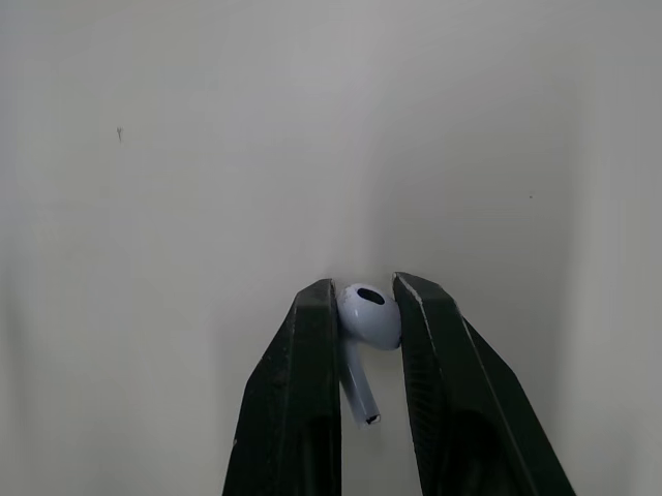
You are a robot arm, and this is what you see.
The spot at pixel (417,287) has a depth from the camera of 8.6 cm.
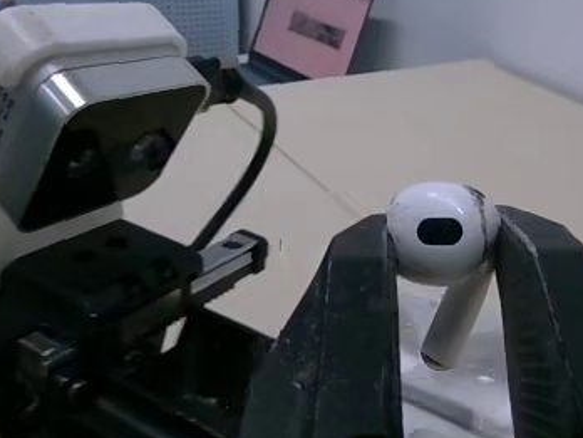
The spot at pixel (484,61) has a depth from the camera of 86.1 cm.
